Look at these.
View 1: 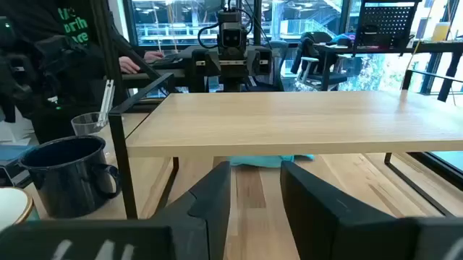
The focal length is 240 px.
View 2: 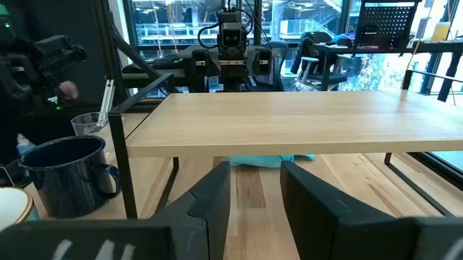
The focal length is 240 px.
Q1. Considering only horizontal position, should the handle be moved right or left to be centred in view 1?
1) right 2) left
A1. 1

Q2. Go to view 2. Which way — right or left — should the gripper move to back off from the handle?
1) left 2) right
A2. 2

